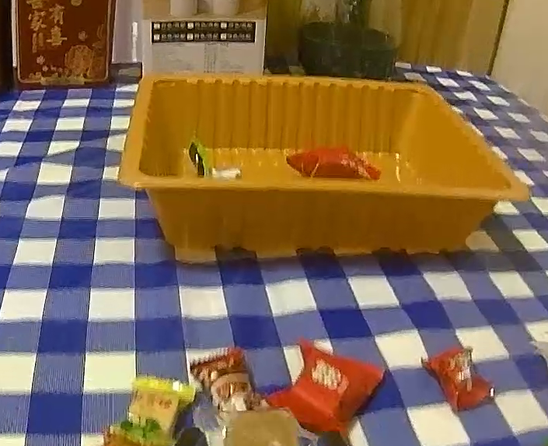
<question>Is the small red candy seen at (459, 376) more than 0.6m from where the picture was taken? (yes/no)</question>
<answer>no</answer>
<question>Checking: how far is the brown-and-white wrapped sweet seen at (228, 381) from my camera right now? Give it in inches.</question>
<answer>11in</answer>
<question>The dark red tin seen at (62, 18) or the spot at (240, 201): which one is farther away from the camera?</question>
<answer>the dark red tin seen at (62, 18)</answer>
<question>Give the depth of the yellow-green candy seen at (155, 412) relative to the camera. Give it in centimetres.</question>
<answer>25cm</answer>
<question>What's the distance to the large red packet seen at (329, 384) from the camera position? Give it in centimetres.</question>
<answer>26cm</answer>
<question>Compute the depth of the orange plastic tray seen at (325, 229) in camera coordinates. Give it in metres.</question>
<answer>0.39m</answer>
